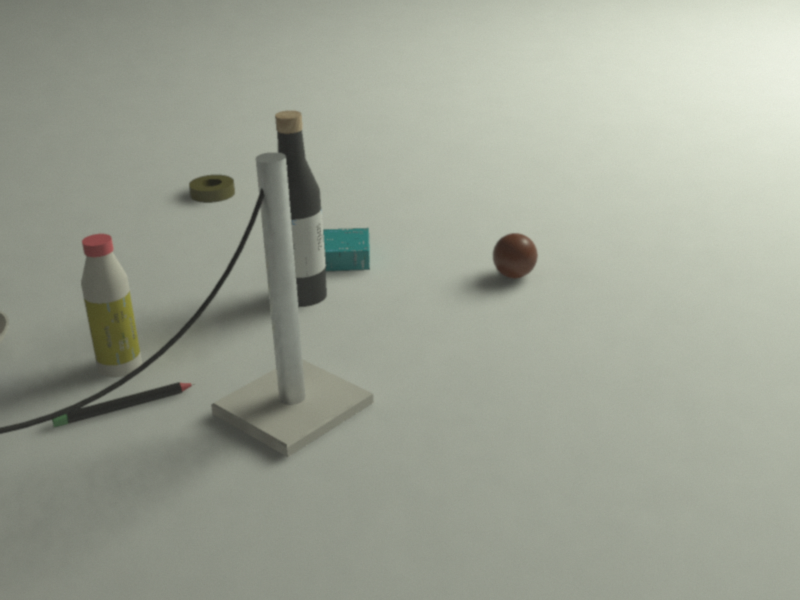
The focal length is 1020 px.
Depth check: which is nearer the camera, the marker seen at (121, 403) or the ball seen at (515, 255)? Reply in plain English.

In the comparison between the marker seen at (121, 403) and the ball seen at (515, 255), the closer to the camera is the marker.

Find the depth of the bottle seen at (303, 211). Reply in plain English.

Measured from the camera, the bottle seen at (303, 211) is 46.1 inches away.

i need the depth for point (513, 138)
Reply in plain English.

The depth of point (513, 138) is 68.5 inches.

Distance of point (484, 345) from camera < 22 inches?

No

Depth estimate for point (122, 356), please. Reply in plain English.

Point (122, 356) has a depth from the camera of 42.8 inches.

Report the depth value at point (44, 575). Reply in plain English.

The distance from the camera to point (44, 575) comes out to 32.8 inches.

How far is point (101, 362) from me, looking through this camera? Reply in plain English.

Point (101, 362) appears at a camera distance of 43.0 inches.

